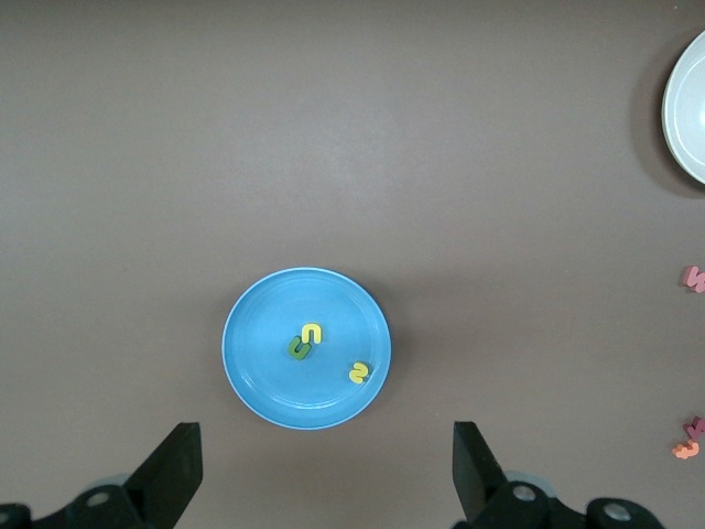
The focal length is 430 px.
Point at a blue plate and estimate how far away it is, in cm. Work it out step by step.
Location: (310, 393)
Endpoints: (223, 348), (390, 348)
Span in the image = 390 − 223 = 167 px
True span ≈ 19.9 cm
Depth = focal length × true span / span in the image = 430 × 19.9 / 167 = 51.2 cm
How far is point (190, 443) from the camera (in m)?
0.140
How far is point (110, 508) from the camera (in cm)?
10.0
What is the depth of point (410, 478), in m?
0.553
